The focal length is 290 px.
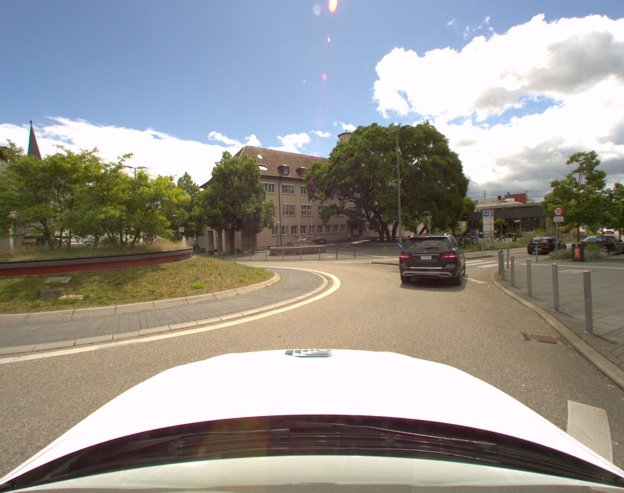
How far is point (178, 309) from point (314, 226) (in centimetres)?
4555

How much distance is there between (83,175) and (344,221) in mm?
49588

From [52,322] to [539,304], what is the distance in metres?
10.2

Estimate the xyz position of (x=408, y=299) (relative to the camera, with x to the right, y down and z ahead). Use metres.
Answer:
(2.51, 1.36, 7.61)

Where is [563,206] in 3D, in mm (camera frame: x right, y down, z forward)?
(14628, -2330, 17133)

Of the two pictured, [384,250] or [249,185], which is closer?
[384,250]

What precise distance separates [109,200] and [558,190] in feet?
79.5

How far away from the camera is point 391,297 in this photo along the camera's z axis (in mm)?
7861

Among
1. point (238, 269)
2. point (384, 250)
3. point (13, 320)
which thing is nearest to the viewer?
point (13, 320)

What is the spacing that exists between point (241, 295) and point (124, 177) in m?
5.36

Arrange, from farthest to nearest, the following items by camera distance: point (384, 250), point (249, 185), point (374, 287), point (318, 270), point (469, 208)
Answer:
point (469, 208), point (249, 185), point (384, 250), point (318, 270), point (374, 287)

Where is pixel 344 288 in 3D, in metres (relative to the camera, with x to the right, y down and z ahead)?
(1.02, 1.36, 9.44)

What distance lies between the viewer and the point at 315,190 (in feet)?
140

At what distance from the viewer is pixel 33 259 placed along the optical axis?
7.67 m

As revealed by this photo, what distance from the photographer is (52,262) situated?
7.65 m

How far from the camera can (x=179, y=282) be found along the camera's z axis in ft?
27.5

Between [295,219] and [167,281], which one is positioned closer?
[167,281]

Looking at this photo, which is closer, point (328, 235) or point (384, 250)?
point (384, 250)

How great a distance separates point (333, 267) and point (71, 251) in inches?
479

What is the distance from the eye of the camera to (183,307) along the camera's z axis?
22.9ft

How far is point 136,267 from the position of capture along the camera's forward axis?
28.9 ft

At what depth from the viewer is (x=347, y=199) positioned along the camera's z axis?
152 feet

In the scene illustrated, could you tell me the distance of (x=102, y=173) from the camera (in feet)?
28.1
